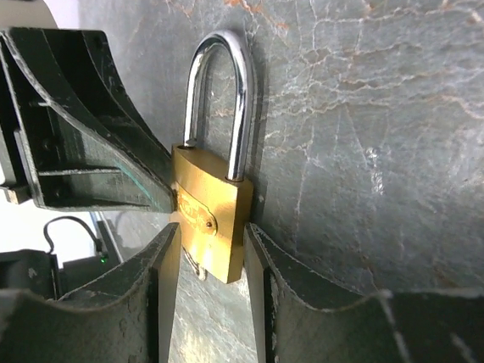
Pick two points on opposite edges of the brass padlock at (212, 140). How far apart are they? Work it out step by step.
Real size ≈ 11.4 cm
Endpoints: (211, 274), (213, 32)
Apparent size = √((213 − 211)² + (274 − 32)²) = 242 px
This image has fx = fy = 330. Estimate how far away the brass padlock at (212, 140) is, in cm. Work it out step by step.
Distance from the camera = focal length × real size ÷ apparent size = 330 × 11.4 ÷ 242 = 15.5 cm
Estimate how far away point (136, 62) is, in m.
0.278
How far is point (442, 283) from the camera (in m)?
0.081
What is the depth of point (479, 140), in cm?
7.1
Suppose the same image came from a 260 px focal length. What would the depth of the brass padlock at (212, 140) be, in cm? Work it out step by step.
Distance from the camera = focal length × real size ÷ apparent size = 260 × 11.4 ÷ 242 = 12.2 cm
